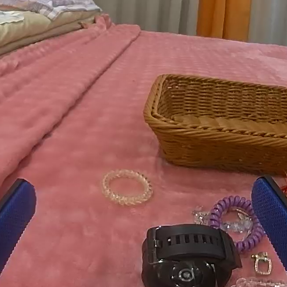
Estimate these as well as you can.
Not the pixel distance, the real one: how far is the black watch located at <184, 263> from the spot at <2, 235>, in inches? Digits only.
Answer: 4.0
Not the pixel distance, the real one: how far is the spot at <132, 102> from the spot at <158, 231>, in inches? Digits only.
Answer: 12.9
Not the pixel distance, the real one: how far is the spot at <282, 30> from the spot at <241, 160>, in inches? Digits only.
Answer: 80.4
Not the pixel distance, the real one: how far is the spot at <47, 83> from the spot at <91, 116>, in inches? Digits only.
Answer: 5.8
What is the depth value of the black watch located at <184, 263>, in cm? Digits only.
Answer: 14.6
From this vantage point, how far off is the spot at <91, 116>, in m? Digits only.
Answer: 0.400
